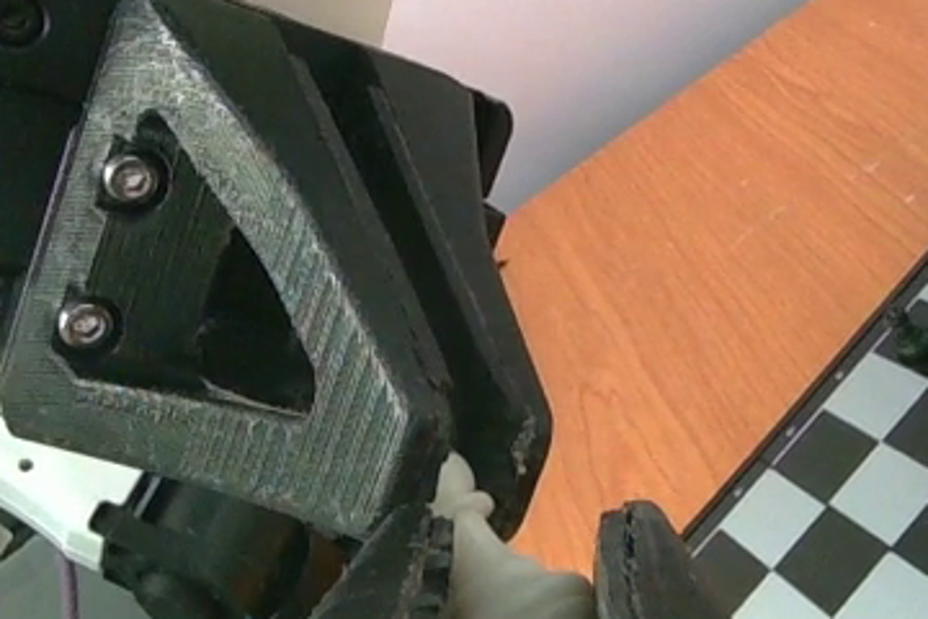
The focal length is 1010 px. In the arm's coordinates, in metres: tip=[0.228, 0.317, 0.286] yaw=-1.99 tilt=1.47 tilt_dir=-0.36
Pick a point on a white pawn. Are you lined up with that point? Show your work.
White pawn: pixel (522, 617)
Going straight down, the gripper lands at: (532, 542)
Error right in the image ≈ 0.001 m
Error up in the image ≈ -0.010 m
Image right, in the arm's axes = (cos(yaw), sin(yaw)) = (cos(-1.99), sin(-1.99)) = (-0.407, -0.913)
Image up, in the arm's axes = (-sin(yaw), cos(yaw)) = (0.913, -0.407)
Move = error right × image right + error up × image up = 0.001 × (-0.407, -0.913) + (-0.010) × (0.913, -0.407) = (-0.010, 0.003) m
Target = tip + move = (0.228, 0.317) + (-0.010, 0.003) = (0.218, 0.320) m
Length of the move = √((-0.010)² + 0.003²) = 0.010 m
Lined up (within 0.02 m)? 0.010 < 0.02, so yes
